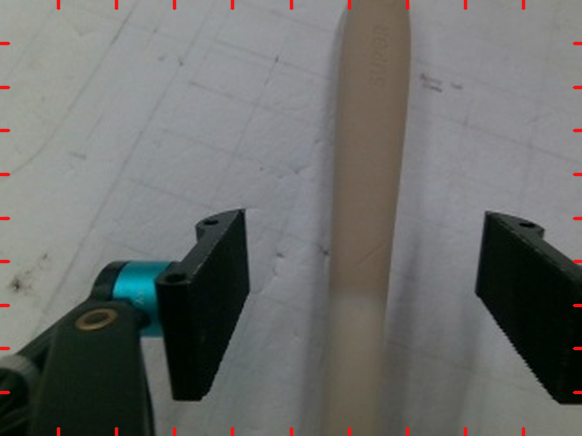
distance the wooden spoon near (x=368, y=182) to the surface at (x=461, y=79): 2.6 inches
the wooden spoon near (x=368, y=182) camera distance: 4.3 inches
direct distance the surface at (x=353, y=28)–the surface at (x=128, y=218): 3.7 inches
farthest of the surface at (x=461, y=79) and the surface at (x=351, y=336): The surface at (x=461, y=79)
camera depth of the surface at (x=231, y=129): 5.2 inches
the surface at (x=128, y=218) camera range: 4.8 inches
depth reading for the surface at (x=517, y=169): 5.0 inches
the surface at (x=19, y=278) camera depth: 4.6 inches
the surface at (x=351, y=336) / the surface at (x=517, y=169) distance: 3.3 inches
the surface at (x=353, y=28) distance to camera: 5.0 inches
